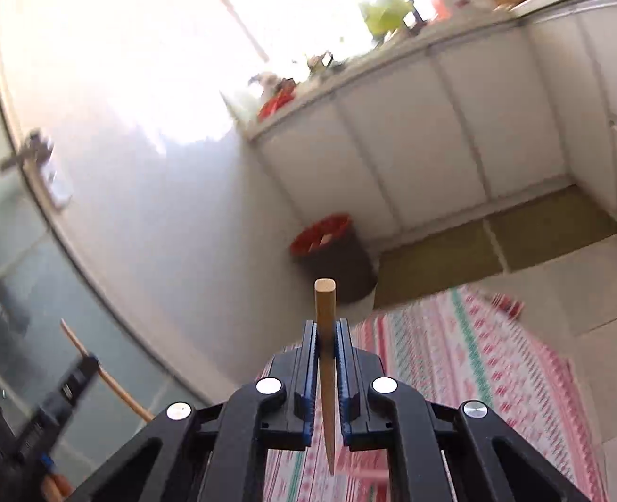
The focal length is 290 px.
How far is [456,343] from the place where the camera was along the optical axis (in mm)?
423

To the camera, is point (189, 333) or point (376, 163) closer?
point (189, 333)

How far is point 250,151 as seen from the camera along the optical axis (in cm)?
114.3

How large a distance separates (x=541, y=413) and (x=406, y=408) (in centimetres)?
36.0

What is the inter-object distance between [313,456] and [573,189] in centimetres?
131.5

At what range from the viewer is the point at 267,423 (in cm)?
6.8

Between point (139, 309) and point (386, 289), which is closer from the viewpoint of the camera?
point (139, 309)

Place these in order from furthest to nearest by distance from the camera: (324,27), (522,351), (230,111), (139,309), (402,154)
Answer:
(324,27), (230,111), (402,154), (139,309), (522,351)

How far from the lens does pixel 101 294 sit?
16.72 inches

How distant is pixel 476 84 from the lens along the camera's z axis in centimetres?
77.3

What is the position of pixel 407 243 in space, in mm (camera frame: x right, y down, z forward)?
(439, -36, 1238)

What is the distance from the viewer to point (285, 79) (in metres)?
1.463

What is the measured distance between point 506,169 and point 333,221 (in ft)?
2.441

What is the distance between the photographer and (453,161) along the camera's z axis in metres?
0.966

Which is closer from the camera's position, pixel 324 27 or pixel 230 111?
pixel 230 111

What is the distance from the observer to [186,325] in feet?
2.211

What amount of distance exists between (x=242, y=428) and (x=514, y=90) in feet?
3.858

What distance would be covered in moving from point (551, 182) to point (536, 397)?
1.027m

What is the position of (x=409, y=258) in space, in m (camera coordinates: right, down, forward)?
(0.417, 0.031, 1.157)

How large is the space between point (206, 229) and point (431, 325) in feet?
2.191

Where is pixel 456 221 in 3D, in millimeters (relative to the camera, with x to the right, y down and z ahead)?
(618, -127, 1105)

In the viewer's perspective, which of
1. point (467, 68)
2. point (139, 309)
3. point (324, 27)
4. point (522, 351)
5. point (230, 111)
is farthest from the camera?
point (324, 27)

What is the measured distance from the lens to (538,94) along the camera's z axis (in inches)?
27.17
